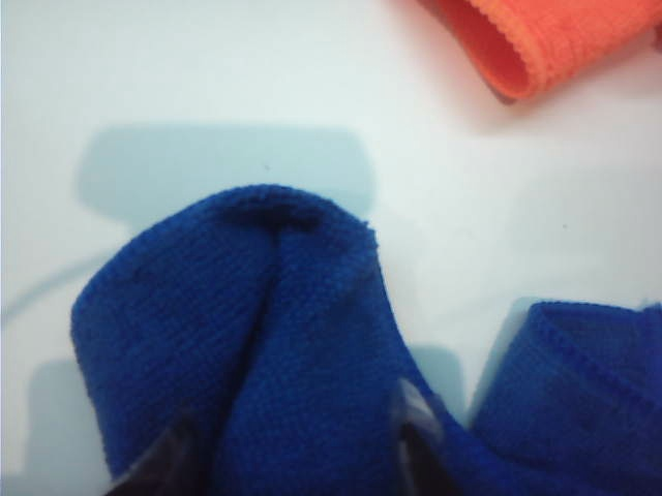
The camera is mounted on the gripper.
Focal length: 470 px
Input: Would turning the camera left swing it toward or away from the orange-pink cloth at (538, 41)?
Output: away from
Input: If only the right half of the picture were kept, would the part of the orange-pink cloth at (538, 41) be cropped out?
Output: no
